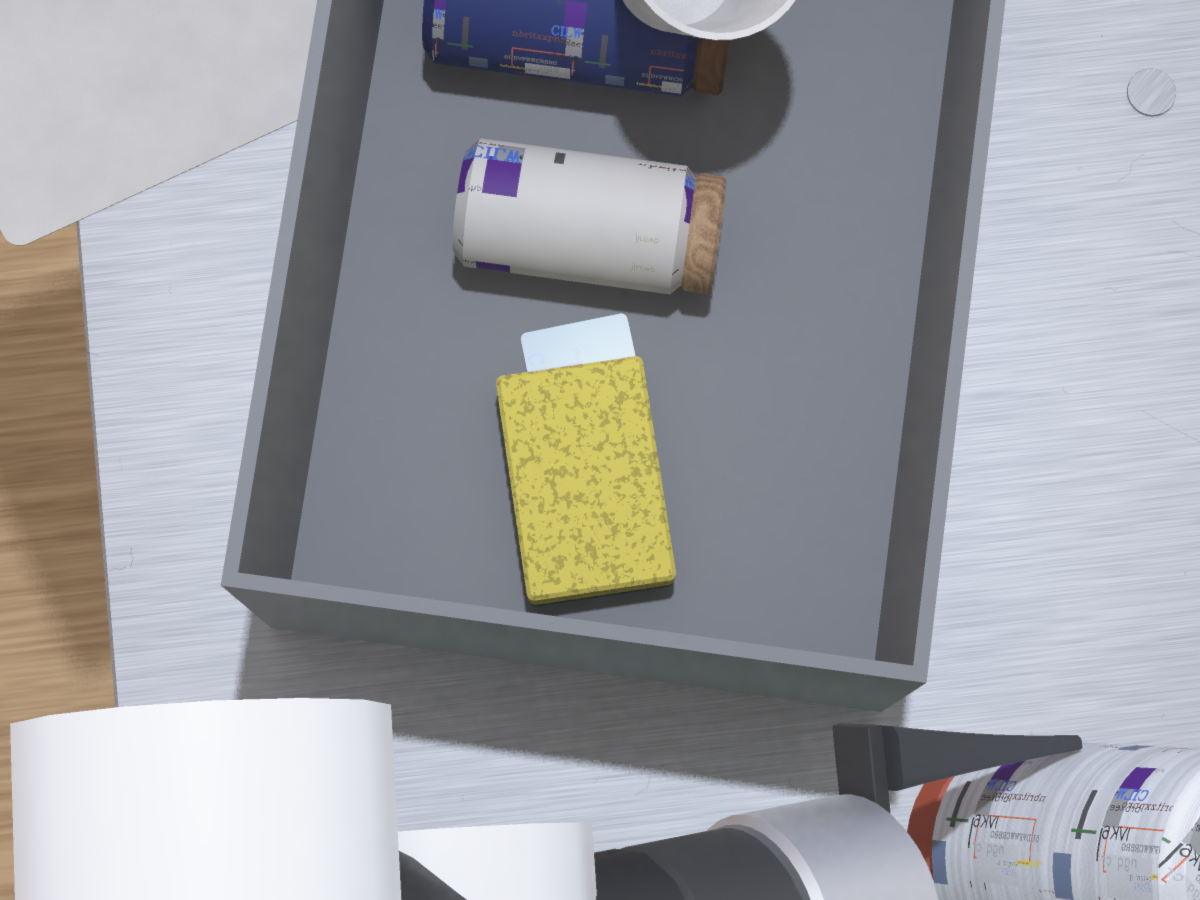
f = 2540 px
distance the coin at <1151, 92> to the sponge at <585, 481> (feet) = 1.2
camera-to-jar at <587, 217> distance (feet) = 4.0
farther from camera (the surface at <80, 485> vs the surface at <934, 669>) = surface at <80, 485>
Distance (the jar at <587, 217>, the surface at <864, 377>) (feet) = 0.5
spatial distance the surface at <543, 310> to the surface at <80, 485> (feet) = 3.4
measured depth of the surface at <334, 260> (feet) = 4.1
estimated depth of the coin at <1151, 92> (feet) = 4.2
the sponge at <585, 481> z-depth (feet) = 4.0
